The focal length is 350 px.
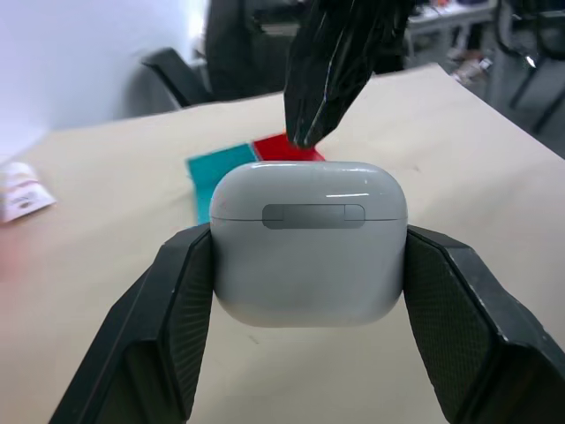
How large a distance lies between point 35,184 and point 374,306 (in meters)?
0.554

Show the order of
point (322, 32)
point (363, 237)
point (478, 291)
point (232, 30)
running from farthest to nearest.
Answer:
point (232, 30)
point (322, 32)
point (363, 237)
point (478, 291)

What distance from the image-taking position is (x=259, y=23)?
0.197m

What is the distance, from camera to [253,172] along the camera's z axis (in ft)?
0.283

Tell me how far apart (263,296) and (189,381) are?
27 millimetres

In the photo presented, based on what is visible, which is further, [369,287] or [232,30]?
[232,30]

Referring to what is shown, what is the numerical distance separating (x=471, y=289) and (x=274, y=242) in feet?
0.147

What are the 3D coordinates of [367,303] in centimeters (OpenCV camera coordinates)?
(2.3, 2.4, 9.0)

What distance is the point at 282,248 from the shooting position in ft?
0.289

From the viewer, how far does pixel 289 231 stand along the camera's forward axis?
0.287ft

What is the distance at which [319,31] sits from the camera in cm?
12.1

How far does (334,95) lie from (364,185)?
0.151ft

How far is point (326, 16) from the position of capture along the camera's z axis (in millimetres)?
120

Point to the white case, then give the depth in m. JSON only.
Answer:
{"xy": [309, 239], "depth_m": 0.088}

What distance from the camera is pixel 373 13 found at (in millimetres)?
119

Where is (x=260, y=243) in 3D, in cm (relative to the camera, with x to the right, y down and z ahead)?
(-0.5, 0.8, 8.8)

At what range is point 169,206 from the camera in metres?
0.405

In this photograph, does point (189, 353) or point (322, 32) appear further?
point (322, 32)

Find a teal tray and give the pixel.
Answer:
(219, 173)
